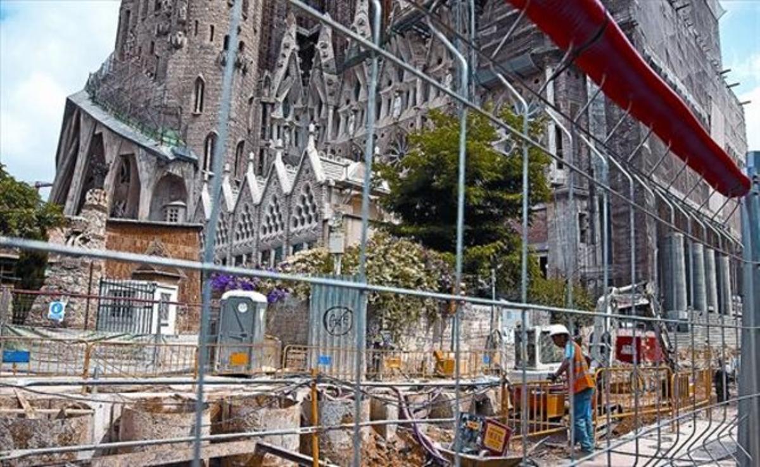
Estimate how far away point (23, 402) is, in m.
6.54
